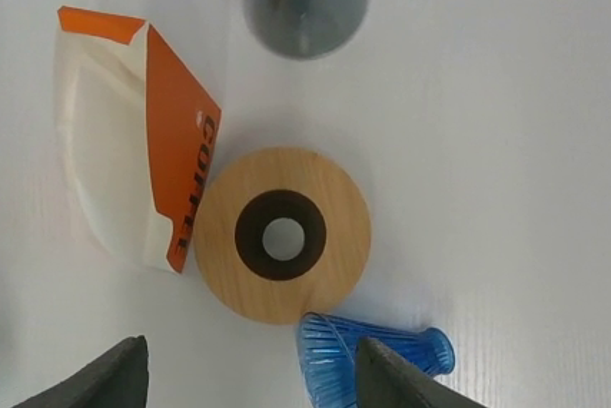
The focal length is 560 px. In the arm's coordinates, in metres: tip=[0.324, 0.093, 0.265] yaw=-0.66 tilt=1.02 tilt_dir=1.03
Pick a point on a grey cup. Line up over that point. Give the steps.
Grey cup: at (305, 3)
Where the gripper would land: (317, 351)
Error right in the image ≈ 0.000 m
Error up in the image ≈ 0.218 m
Image right, in the arm's axes = (cos(yaw), sin(yaw)) = (cos(-0.66), sin(-0.66)) = (0.790, -0.613)
Image up, in the arm's axes = (-sin(yaw), cos(yaw)) = (0.613, 0.790)
Move = error right * image right + error up * image up = 0.000 * (0.790, -0.613) + 0.218 * (0.613, 0.790) = (0.134, 0.172) m
New position = tip + move = (0.324, 0.093) + (0.134, 0.172) = (0.458, 0.265) m
Distance to move = sqrt(0.134^2 + 0.172^2) = 0.218 m
Lined up to begin with (within 0.02 m)? 0.218 >= 0.02, so no
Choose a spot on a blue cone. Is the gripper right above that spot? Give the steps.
Blue cone: at (332, 371)
Where the gripper would land: (317, 351)
Error right in the image ≈ 0.010 m
Error up in the image ≈ -0.014 m
Image right, in the arm's axes = (cos(yaw), sin(yaw)) = (cos(-0.66), sin(-0.66)) = (0.790, -0.613)
Image up, in the arm's axes = (-sin(yaw), cos(yaw)) = (0.613, 0.790)
Move = error right * image right + error up * image up = 0.010 * (0.790, -0.613) + (-0.014) * (0.613, 0.790) = (-0.001, -0.017) m
New position = tip + move = (0.324, 0.093) + (-0.001, -0.017) = (0.323, 0.076) m
Distance to move = sqrt((-0.001)^2 + (-0.017)^2) = 0.017 m
Lined up (within 0.02 m)? 0.017 < 0.02, so yes
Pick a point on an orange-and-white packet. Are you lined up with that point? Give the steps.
Orange-and-white packet: at (125, 153)
Where the gripper would land: (317, 351)
Error right in the image ≈ -0.105 m
Error up in the image ≈ 0.116 m
Image right, in the arm's axes = (cos(yaw), sin(yaw)) = (cos(-0.66), sin(-0.66)) = (0.790, -0.613)
Image up, in the arm's axes = (-sin(yaw), cos(yaw)) = (0.613, 0.790)
Move = error right * image right + error up * image up = -0.105 * (0.790, -0.613) + 0.116 * (0.613, 0.790) = (-0.012, 0.156) m
New position = tip + move = (0.324, 0.093) + (-0.012, 0.156) = (0.312, 0.249) m
Distance to move = sqrt((-0.012)^2 + 0.156^2) = 0.156 m
Lined up (within 0.02 m)? 0.156 >= 0.02, so no
